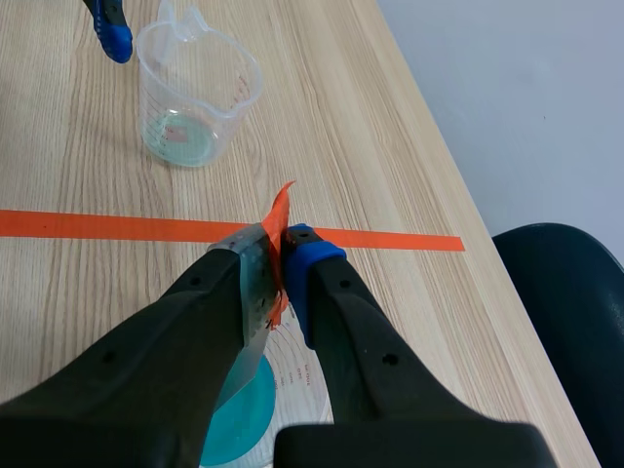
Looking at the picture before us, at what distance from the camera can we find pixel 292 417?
27.1cm

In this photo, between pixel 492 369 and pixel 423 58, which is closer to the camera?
pixel 492 369

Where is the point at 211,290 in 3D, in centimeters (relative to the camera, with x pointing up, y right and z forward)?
(-1.3, -2.4, 8.6)

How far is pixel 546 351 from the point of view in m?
0.470

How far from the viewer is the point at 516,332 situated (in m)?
0.432

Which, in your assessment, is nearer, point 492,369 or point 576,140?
point 492,369

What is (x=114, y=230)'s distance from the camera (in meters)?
0.278

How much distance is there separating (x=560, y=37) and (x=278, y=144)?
0.700 m

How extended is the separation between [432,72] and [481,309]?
2.157 feet

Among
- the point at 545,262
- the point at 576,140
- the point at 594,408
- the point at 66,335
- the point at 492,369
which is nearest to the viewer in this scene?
the point at 66,335

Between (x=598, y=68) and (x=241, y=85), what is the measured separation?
80.0 cm

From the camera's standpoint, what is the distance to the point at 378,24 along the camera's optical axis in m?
0.694

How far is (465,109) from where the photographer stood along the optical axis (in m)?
0.918

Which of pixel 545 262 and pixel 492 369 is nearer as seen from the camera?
pixel 492 369

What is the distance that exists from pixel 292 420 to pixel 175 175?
219mm

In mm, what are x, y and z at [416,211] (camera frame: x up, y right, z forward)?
(25, 119, 460)

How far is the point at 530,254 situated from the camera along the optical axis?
0.505m

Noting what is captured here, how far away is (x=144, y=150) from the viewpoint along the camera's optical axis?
1.067 ft

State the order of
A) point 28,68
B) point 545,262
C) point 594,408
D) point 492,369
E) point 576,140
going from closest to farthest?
point 28,68 < point 492,369 < point 594,408 < point 545,262 < point 576,140

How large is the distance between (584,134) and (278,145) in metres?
0.797

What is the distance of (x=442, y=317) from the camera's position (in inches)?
15.35

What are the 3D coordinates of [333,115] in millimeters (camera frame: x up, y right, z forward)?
(147, 20, 482)

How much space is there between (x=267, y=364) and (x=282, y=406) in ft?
0.139
